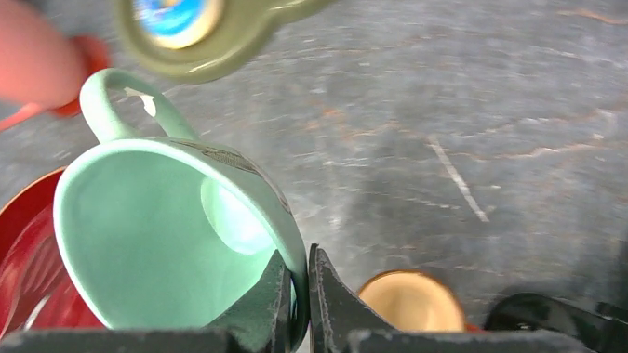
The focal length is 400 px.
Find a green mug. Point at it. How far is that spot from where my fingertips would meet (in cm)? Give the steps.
Where the fingertips would meet: at (301, 256), depth ≈ 15.0 cm
Green mug: at (175, 223), depth ≈ 17.3 cm
Forward = object depth - fingertip depth = 17.3 - 15.0 = 2.3 cm
Right of the fingertips ≈ -5.5 cm
Down from the fingertips ≈ -1.2 cm
Distance = √(forward² + right² + down²) = √(2.3² + (-5.5)² + (-1.2)²) = 6.1 cm
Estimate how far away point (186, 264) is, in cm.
17.5
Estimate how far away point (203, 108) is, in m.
0.337
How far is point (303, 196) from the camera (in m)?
0.303
